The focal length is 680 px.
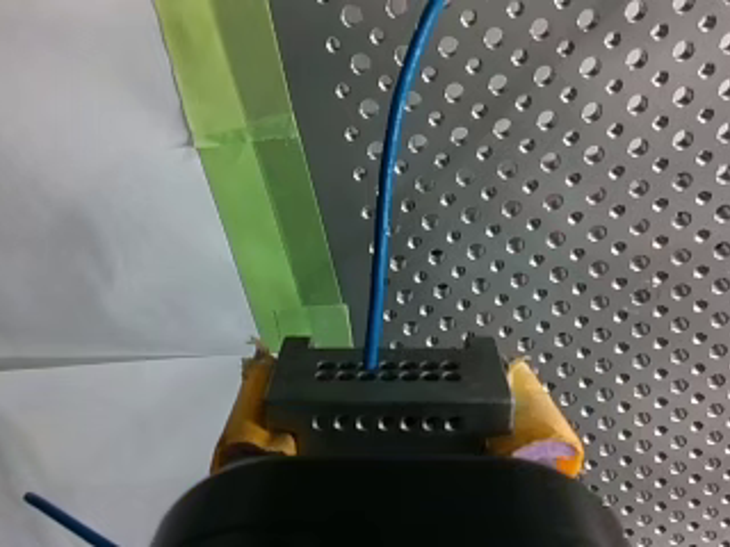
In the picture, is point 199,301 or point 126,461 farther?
point 126,461

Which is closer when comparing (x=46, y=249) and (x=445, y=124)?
(x=445, y=124)

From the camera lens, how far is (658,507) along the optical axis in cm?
42.3

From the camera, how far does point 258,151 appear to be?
1.097 feet

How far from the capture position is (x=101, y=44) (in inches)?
12.54

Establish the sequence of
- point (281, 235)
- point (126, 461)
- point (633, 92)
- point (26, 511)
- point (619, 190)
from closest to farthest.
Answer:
point (633, 92) → point (619, 190) → point (281, 235) → point (126, 461) → point (26, 511)

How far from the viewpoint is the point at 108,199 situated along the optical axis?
0.353m

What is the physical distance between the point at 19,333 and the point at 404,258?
9.03 inches

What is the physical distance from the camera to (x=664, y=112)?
12.38 inches

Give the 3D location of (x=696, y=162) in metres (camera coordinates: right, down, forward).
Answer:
(0.156, -0.052, 0.324)

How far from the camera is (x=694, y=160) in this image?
0.323m

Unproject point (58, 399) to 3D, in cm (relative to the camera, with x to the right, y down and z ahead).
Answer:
(-18.5, 7.7, 41.8)

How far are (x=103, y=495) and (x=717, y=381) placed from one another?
39.1 centimetres

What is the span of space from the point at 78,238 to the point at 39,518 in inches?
9.25

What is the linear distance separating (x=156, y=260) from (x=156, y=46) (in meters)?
0.109

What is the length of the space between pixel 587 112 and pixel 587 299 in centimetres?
9.7

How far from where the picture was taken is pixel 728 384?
0.377 metres

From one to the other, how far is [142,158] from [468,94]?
6.31 inches

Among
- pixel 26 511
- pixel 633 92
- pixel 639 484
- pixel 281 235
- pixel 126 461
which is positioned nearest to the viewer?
pixel 633 92

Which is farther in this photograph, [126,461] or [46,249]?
[126,461]

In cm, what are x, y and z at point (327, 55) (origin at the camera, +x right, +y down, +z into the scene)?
(-1.7, -9.8, 31.3)

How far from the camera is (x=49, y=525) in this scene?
1.588 feet

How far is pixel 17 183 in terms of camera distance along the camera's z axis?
1.160ft
